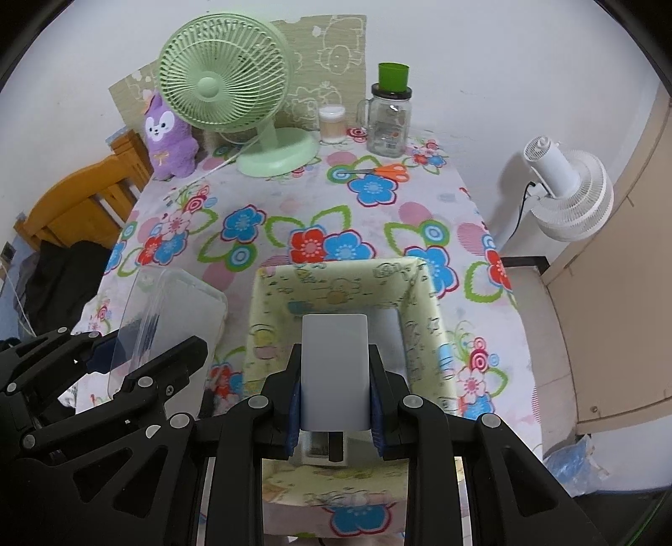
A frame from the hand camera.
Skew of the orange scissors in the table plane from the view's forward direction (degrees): 89
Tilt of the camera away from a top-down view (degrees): 32
